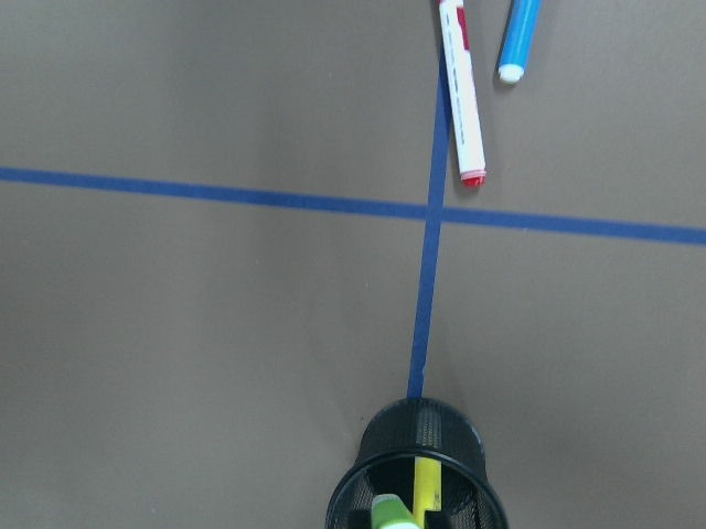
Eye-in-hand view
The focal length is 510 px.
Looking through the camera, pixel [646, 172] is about 0.312 metres away.
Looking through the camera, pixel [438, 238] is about 0.334 metres away.
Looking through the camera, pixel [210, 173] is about 0.357 metres away.
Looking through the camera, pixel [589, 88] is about 0.315 metres away.
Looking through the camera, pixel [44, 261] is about 0.380 metres away.
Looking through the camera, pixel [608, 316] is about 0.319 metres away.
